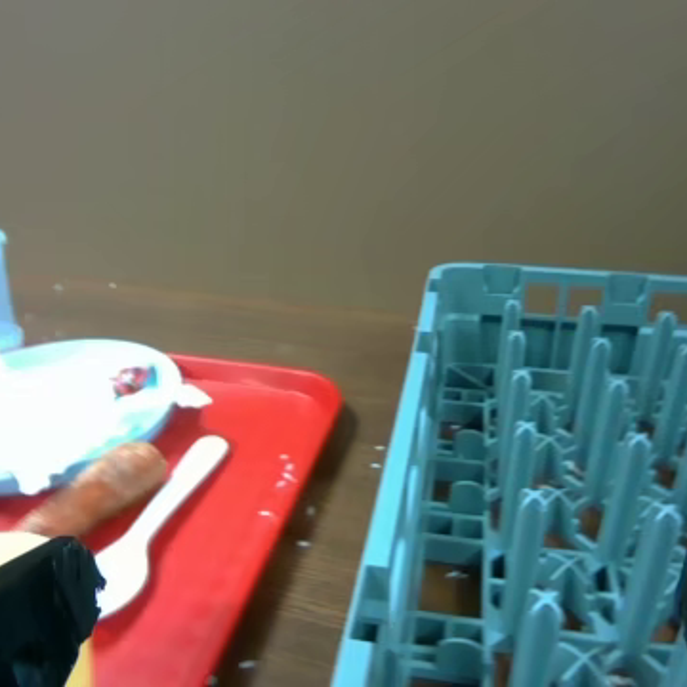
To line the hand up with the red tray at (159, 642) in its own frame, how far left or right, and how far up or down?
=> left 10.7 centimetres and down 17.7 centimetres
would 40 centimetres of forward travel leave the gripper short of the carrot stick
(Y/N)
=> N
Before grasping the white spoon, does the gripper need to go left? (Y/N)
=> Y
